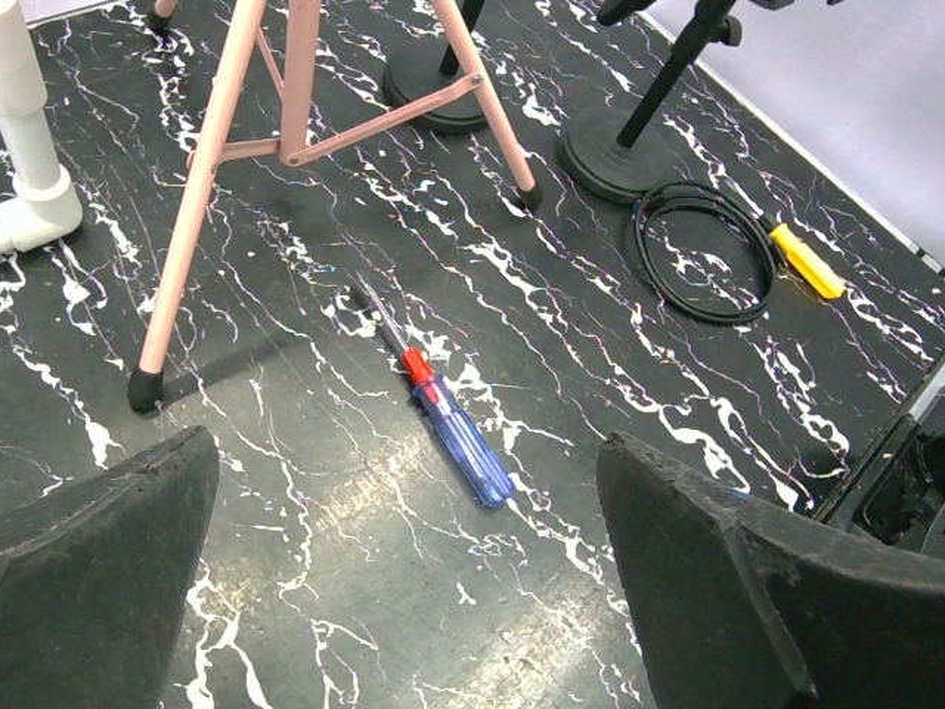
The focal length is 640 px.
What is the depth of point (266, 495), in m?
0.397
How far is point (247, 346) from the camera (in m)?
0.440
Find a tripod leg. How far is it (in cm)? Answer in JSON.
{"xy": [176, 269], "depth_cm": 36.2}
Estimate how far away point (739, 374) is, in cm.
52.4
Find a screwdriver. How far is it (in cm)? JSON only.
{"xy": [485, 473], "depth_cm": 42.0}
